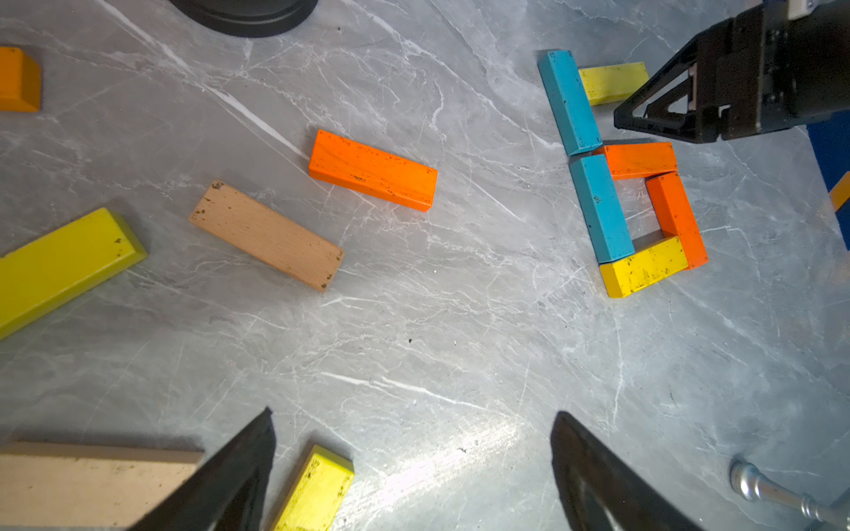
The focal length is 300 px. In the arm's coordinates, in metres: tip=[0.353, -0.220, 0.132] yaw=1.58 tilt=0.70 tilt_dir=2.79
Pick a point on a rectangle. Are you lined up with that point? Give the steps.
Rectangle: pixel (228, 214)
Spot straight below the gripper: (367, 371)
Error right in the picture ~ -0.088 m
Error up in the picture ~ 0.091 m
Picture right, in the arm's axes = (cos(yaw), sin(yaw)) = (cos(1.58), sin(1.58)) = (-0.009, 1.000)
Picture up, in the arm's axes = (-sin(yaw), cos(yaw)) = (-1.000, -0.009)
Move = error right * picture right + error up * picture up = -0.088 * (-0.009, 1.000) + 0.091 * (-1.000, -0.009) = (-0.090, -0.089) m
Goal = tip + move = (0.353, -0.220) + (-0.090, -0.089) = (0.263, -0.309) m
Distance to move = sqrt((-0.090)**2 + (-0.089)**2) = 0.127 m
Lined up (within 0.02 m)? 0.127 >= 0.02, so no
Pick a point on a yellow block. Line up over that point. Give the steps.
Yellow block: pixel (635, 271)
Spot straight below the gripper: (367, 371)
Error right in the picture ~ 0.231 m
Error up in the picture ~ 0.069 m
Picture right, in the arm's axes = (cos(yaw), sin(yaw)) = (cos(1.58), sin(1.58)) = (-0.009, 1.000)
Picture up, in the arm's axes = (-sin(yaw), cos(yaw)) = (-1.000, -0.009)
Move = error right * picture right + error up * picture up = 0.231 * (-0.009, 1.000) + 0.069 * (-1.000, -0.009) = (-0.071, 0.230) m
Goal = tip + move = (0.353, -0.220) + (-0.071, 0.230) = (0.282, 0.010) m
Distance to move = sqrt((-0.071)**2 + 0.230**2) = 0.241 m
Lined up to begin with (within 0.02 m)? 0.241 >= 0.02, so no
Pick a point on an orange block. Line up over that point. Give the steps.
Orange block: pixel (349, 164)
Spot straight below the gripper: (367, 371)
Error right in the picture ~ -0.017 m
Error up in the picture ~ 0.130 m
Picture right, in the arm's axes = (cos(yaw), sin(yaw)) = (cos(1.58), sin(1.58)) = (-0.009, 1.000)
Picture up, in the arm's axes = (-sin(yaw), cos(yaw)) = (-1.000, -0.009)
Move = error right * picture right + error up * picture up = -0.017 * (-0.009, 1.000) + 0.130 * (-1.000, -0.009) = (-0.130, -0.018) m
Goal = tip + move = (0.353, -0.220) + (-0.130, -0.018) = (0.223, -0.238) m
Distance to move = sqrt((-0.130)**2 + (-0.018)**2) = 0.131 m
Lined up to begin with (within 0.02 m)? 0.131 >= 0.02, so no
